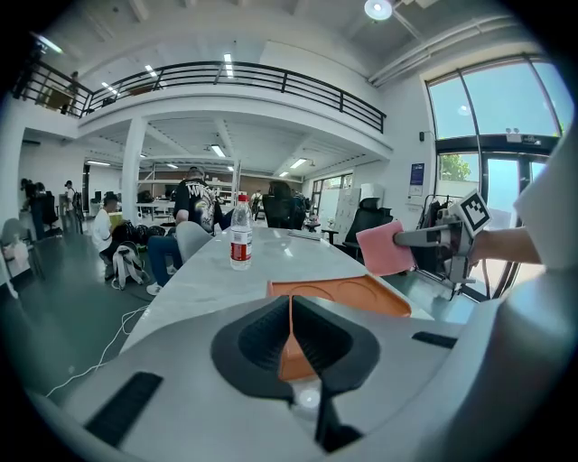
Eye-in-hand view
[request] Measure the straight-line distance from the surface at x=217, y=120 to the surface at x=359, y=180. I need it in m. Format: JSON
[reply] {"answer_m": 3.82}
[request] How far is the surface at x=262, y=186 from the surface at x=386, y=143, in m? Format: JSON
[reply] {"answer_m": 4.17}
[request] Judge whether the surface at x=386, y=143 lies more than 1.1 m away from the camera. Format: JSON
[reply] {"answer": true}
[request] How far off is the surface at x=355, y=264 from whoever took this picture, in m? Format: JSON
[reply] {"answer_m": 0.55}
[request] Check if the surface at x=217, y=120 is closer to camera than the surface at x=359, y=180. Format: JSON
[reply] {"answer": true}
